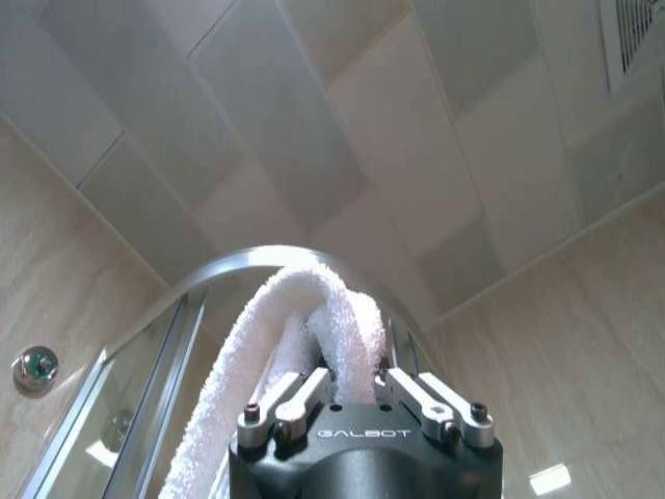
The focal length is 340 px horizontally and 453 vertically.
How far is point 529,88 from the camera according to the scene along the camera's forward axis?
3.376ft

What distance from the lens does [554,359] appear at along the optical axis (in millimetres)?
1081

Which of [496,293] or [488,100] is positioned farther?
[496,293]

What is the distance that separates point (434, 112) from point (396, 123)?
12.2 centimetres

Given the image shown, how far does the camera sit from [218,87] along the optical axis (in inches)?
41.47

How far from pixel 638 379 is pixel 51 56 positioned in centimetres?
183.7

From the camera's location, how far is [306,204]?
1224 mm

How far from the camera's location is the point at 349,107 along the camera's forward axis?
1.073m

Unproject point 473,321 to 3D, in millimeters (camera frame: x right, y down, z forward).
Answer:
(554, 199, 1353)

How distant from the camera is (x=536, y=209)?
3.985ft

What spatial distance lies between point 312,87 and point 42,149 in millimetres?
939

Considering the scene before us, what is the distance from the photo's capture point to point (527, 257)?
4.288 feet

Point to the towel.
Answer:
[311, 311]

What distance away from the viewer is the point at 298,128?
3.628 ft

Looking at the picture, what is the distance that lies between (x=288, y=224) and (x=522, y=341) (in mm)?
895

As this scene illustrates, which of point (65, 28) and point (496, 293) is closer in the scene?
point (65, 28)

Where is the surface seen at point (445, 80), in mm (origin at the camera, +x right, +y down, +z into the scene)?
(336, -401, 1027)
